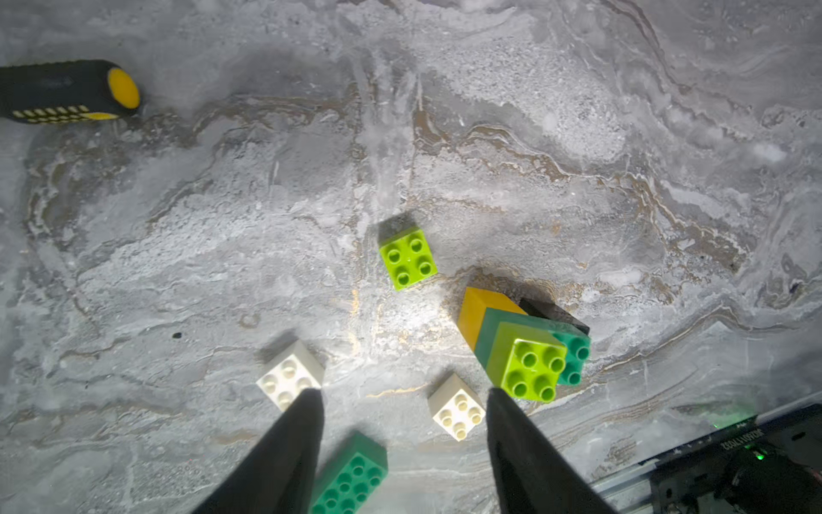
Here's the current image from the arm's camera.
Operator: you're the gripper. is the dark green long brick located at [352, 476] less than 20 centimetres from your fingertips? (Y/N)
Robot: Y
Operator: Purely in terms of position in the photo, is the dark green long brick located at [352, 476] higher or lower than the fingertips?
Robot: The dark green long brick located at [352, 476] is lower in the photo.
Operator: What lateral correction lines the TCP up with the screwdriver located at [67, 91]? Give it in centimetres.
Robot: In the left-right direction, the screwdriver located at [67, 91] is displaced from the claw by 17.4 centimetres to the left.
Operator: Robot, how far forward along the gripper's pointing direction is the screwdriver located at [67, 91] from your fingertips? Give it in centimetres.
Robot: Looking down the gripper's axis, the fingertips are behind the screwdriver located at [67, 91] by 10.4 centimetres.
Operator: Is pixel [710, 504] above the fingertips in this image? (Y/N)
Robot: N.
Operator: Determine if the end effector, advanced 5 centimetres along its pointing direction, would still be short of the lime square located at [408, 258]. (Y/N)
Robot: Y
